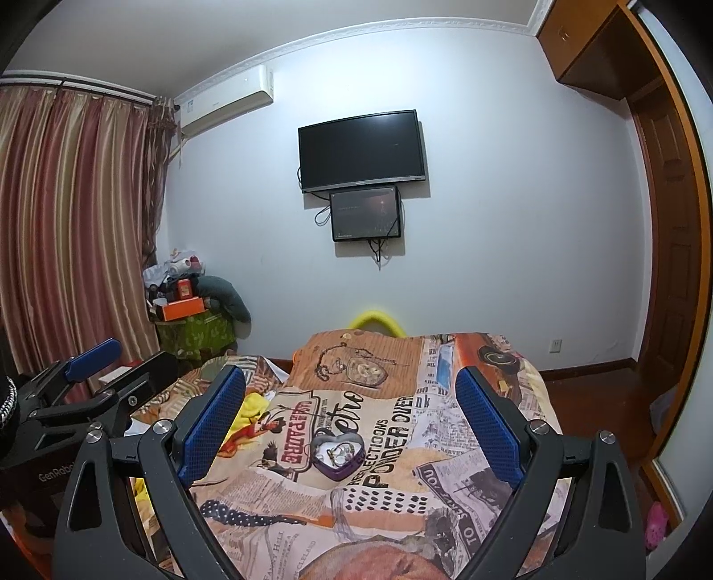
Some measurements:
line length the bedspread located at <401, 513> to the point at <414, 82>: 1.95 metres
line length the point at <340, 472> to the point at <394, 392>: 0.34 metres
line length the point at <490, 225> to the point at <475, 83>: 0.94 metres
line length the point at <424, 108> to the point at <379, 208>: 0.72 metres
